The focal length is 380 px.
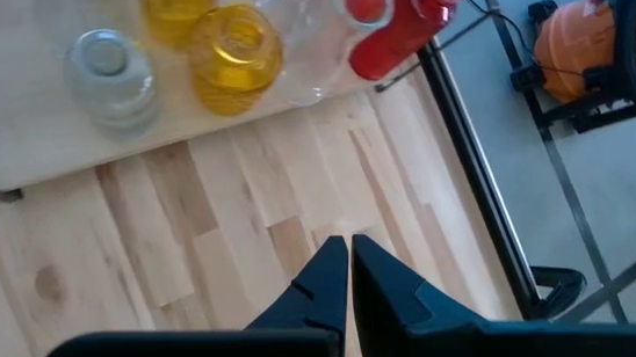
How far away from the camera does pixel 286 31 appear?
1.231 ft

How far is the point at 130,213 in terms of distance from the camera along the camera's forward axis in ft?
1.16

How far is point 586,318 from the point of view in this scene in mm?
1732

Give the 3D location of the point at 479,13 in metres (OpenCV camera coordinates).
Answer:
(0.760, -0.778, 1.791)

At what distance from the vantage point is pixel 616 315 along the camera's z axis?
180.6 centimetres

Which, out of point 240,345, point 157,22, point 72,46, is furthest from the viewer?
point 157,22

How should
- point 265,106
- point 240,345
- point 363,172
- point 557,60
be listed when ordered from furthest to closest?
point 557,60, point 363,172, point 265,106, point 240,345

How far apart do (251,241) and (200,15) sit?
0.22 m

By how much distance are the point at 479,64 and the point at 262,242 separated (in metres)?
1.67

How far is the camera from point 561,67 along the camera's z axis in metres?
1.63

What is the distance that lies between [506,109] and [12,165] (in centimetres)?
186.2

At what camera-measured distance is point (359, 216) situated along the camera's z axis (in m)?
0.44

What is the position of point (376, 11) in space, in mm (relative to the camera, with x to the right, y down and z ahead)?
(41, -118, 268)

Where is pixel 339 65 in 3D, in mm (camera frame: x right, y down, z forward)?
(19, -99, 334)

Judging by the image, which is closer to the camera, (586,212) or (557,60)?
(557,60)

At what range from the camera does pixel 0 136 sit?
0.948ft

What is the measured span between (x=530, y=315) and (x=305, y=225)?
32.5 cm

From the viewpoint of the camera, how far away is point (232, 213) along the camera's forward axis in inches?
15.26

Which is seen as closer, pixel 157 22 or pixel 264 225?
pixel 157 22

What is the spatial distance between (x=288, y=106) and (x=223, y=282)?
18.9 cm

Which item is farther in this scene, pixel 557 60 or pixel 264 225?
pixel 557 60

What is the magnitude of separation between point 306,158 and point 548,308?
364 mm

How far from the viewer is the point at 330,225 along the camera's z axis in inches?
16.71
